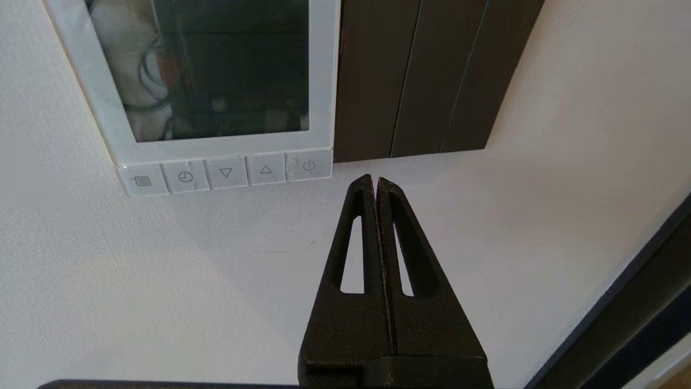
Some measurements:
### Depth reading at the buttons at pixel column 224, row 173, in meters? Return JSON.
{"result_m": 0.154}

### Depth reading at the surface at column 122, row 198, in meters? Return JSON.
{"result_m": 0.163}

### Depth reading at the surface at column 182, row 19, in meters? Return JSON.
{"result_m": 0.114}

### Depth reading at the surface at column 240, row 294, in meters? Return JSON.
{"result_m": 0.224}

